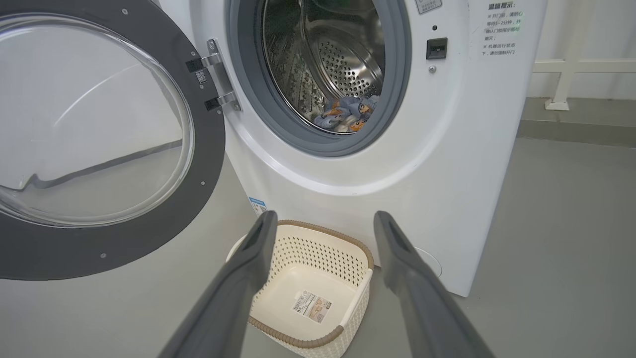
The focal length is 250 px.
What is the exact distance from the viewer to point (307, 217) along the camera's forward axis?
0.596m

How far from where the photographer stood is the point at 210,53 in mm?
458

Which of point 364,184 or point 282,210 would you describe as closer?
point 364,184

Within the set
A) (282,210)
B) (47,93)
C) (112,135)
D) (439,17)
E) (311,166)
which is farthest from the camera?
(282,210)

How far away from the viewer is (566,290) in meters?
0.440

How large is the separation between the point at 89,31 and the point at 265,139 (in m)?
0.322

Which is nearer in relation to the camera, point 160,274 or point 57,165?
point 57,165

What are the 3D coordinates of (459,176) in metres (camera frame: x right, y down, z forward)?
(0.194, -0.004, 0.329)

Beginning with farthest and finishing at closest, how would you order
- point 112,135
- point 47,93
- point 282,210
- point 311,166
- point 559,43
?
1. point 559,43
2. point 282,210
3. point 311,166
4. point 112,135
5. point 47,93

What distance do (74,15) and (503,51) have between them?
53.3 centimetres

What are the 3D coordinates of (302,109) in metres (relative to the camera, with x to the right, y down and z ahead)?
(-0.041, -0.193, 0.666)

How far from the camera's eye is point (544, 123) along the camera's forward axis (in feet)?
2.658

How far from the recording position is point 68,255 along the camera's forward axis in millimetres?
378

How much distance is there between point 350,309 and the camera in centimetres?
36.0

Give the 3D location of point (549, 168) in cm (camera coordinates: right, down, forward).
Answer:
(72.1, -3.5, 73.1)

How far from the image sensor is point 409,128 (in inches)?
13.68

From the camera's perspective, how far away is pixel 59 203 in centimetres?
35.3

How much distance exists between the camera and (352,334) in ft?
1.332

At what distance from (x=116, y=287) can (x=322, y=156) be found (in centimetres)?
70.9

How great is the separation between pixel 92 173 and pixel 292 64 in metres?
0.500

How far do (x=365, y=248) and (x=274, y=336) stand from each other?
21.0cm

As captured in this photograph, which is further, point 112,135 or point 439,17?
point 112,135

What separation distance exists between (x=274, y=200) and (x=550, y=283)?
0.614 metres
